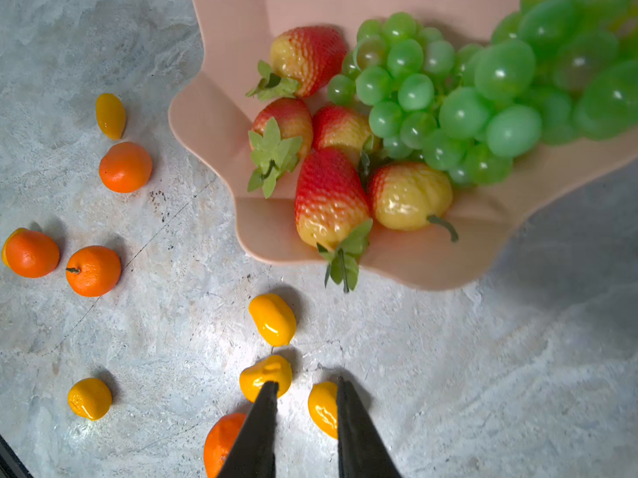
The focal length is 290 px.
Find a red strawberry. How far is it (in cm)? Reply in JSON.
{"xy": [333, 220], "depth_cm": 14.8}
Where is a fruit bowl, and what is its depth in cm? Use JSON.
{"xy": [249, 7], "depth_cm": 21.0}
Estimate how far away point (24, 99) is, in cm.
34.2
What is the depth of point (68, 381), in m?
0.28
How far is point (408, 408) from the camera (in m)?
0.19
